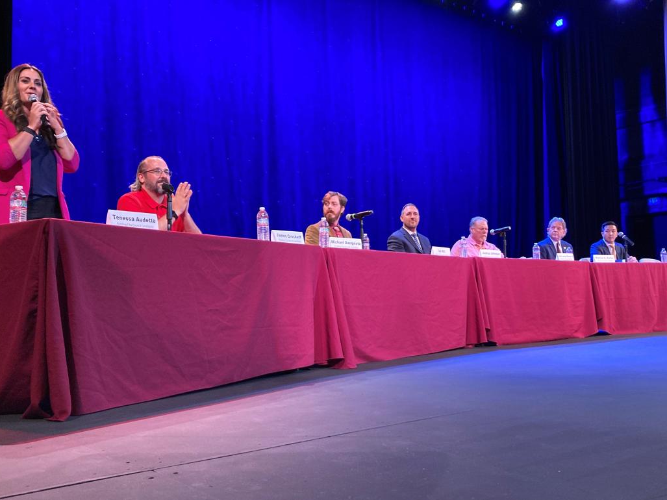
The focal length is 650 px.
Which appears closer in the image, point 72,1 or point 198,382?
point 198,382

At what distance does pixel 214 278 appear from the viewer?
2.46 metres

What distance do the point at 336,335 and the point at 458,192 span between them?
5.24m

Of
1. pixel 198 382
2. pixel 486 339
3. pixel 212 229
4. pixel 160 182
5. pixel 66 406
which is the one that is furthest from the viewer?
pixel 212 229

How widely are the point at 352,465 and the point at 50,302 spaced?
3.31 ft

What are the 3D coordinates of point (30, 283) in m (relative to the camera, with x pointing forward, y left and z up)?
(1.91, 0.87, -0.10)

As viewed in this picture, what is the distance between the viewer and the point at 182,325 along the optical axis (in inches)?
90.8

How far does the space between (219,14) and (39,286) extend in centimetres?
468

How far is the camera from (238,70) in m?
6.10

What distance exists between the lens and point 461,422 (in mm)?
1809

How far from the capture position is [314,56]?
21.9 feet

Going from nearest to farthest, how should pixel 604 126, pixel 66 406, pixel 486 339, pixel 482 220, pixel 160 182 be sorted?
pixel 66 406
pixel 160 182
pixel 486 339
pixel 482 220
pixel 604 126

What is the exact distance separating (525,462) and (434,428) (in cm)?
39

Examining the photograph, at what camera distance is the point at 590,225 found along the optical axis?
8.43 meters

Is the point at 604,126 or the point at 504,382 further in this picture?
the point at 604,126

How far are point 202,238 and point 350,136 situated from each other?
4.73 m

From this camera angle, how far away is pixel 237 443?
5.34 ft

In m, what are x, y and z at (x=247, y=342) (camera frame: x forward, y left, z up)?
(2.59, 0.34, -0.37)

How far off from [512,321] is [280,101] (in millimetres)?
3344

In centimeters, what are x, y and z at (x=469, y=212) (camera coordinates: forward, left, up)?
(803, -168, 46)

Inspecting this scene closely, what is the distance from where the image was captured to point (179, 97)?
5699 mm

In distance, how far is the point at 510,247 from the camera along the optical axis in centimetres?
834

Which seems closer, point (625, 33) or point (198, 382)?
point (198, 382)
